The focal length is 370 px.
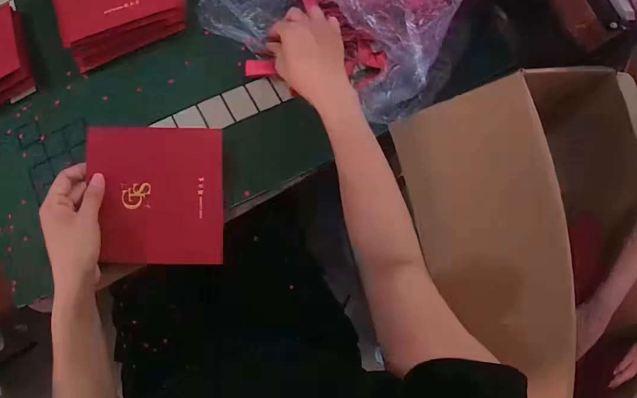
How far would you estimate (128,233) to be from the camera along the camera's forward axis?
32.3 cm

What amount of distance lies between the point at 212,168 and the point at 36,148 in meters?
0.211

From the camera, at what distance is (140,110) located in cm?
36.7

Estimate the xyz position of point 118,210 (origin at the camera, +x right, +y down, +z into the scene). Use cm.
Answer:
(-19.6, 1.2, 32.2)

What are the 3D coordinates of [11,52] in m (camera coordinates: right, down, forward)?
(-0.335, -0.171, 0.278)

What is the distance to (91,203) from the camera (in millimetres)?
293

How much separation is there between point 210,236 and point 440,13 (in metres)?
0.360

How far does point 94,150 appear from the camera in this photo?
0.313 m

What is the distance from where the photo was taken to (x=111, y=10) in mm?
318

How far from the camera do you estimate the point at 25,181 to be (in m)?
0.306

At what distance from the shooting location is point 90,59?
1.136ft

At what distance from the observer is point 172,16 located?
368 millimetres

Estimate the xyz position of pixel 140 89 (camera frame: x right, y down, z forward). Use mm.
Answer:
(-201, -128, 371)

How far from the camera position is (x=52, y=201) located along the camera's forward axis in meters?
0.268
